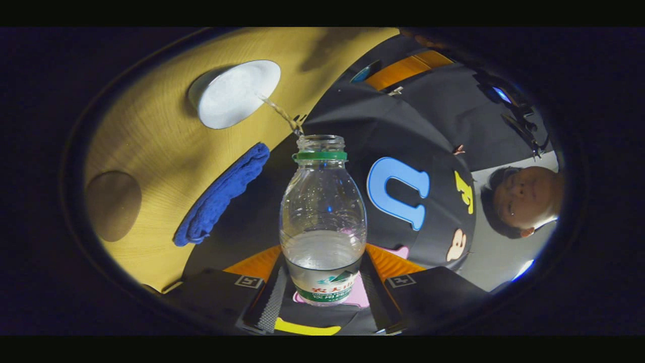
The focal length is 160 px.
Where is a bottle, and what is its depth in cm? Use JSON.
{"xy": [323, 221], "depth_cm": 10.0}
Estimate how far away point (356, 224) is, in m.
0.105
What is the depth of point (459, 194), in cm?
70.9
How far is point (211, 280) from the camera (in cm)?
6.2
